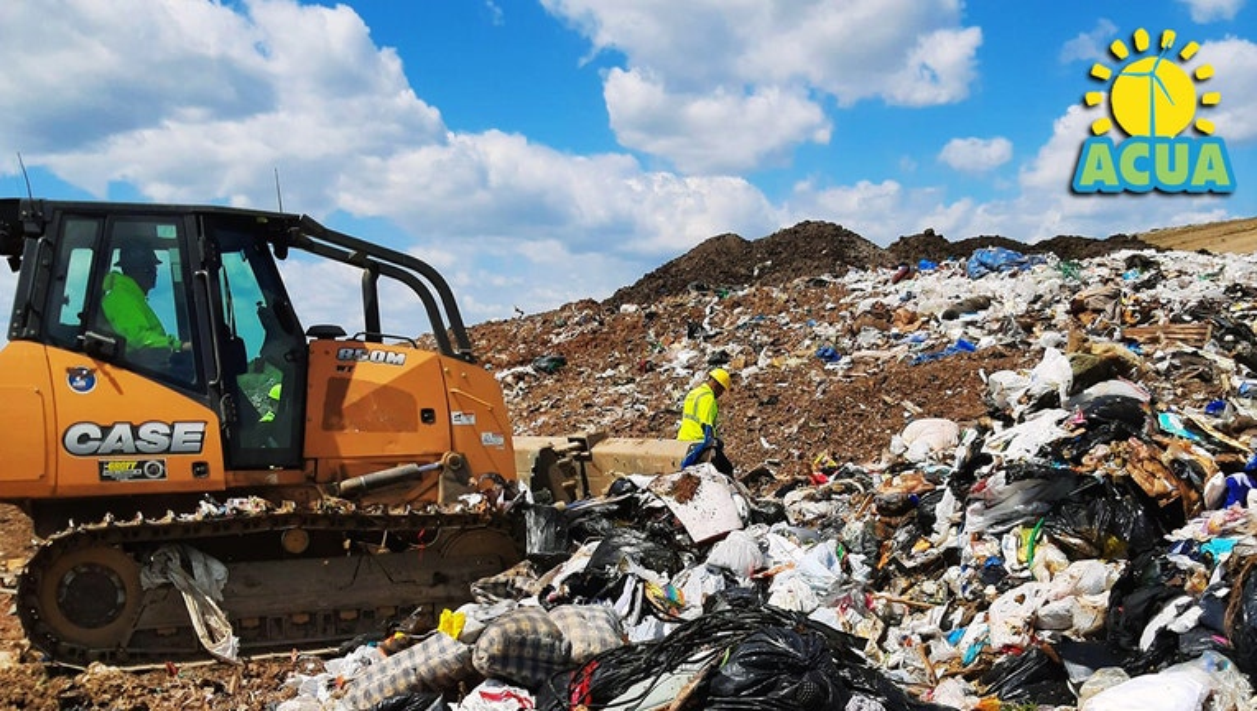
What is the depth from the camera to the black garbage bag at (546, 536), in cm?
689.5
